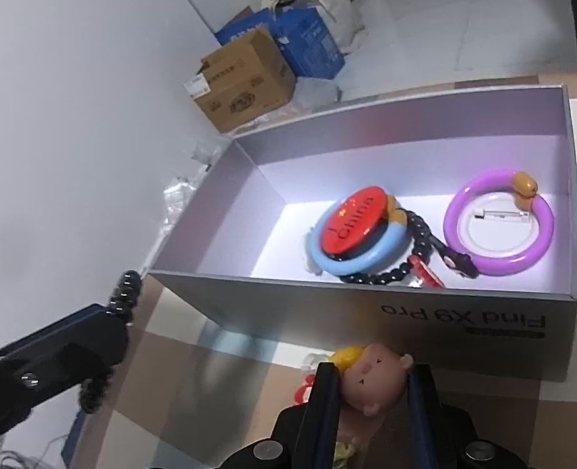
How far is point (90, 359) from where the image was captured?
0.11 m

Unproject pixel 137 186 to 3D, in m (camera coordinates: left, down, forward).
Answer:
(0.448, -0.147, 1.072)

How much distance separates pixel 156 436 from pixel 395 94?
29.5 cm

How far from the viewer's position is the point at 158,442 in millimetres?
199

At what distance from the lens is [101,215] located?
984 millimetres

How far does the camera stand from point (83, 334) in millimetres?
114

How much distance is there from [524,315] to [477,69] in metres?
1.15

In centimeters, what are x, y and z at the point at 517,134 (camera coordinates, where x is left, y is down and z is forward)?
(-9.5, -4.6, 14.1)

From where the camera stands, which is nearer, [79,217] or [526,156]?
[526,156]

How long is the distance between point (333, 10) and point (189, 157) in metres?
0.79

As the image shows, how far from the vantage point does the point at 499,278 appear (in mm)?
144

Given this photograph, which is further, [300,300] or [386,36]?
[386,36]

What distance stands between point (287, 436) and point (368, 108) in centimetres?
14.3

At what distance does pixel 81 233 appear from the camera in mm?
934

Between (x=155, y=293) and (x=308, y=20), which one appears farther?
(x=308, y=20)

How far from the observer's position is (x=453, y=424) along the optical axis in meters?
0.08

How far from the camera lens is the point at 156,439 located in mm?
201
